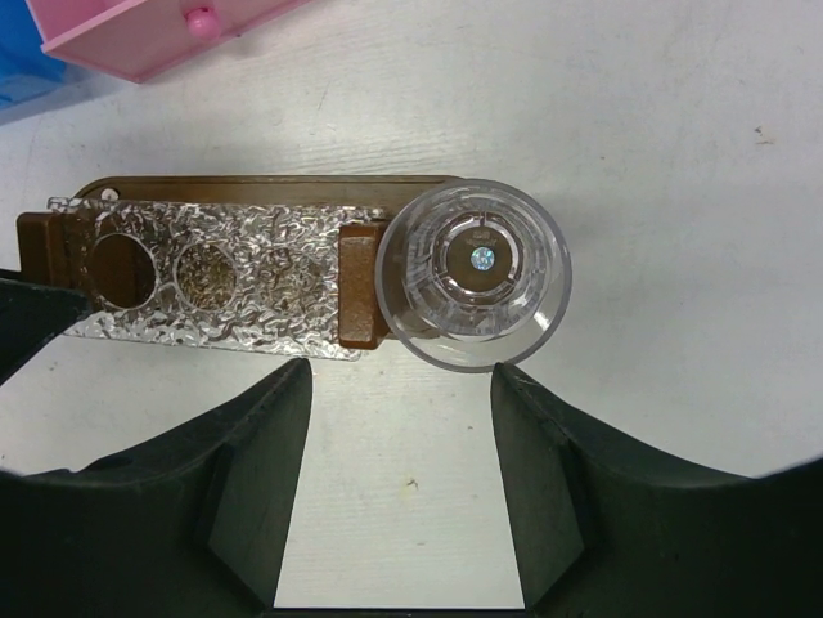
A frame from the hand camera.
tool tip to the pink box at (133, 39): 266 millimetres
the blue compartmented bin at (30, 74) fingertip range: 310 millimetres
